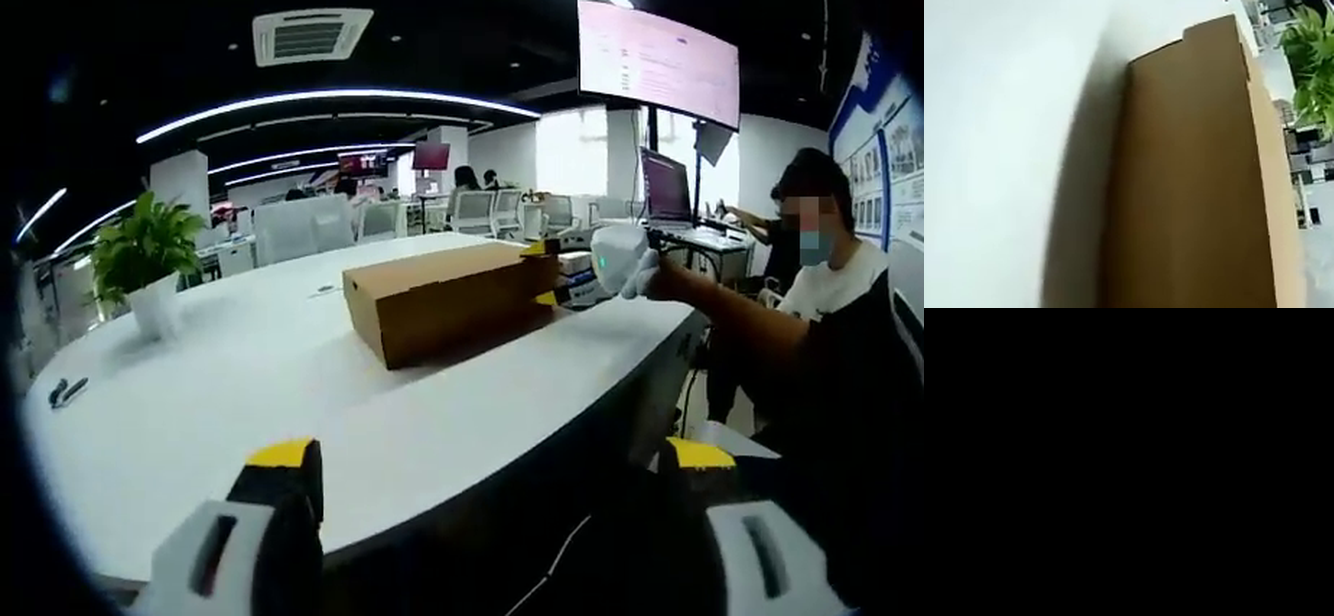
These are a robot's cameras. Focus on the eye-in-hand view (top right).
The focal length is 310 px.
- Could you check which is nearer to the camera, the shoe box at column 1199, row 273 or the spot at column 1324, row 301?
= shoe box at column 1199, row 273
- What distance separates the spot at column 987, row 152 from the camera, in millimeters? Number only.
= 130
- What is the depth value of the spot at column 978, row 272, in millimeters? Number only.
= 107
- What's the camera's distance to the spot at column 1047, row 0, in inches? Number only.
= 7.5
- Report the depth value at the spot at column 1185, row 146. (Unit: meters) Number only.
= 0.155
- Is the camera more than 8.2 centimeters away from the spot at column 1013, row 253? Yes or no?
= Yes.
